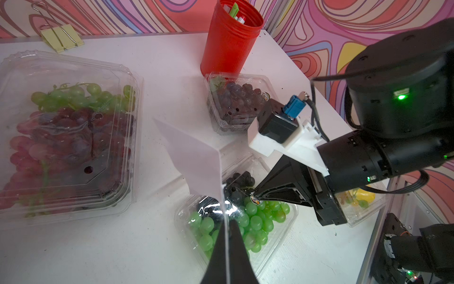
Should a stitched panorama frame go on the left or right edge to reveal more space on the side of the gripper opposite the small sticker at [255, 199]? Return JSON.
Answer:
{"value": "left"}
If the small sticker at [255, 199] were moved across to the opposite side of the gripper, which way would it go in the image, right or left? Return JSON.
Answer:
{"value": "left"}
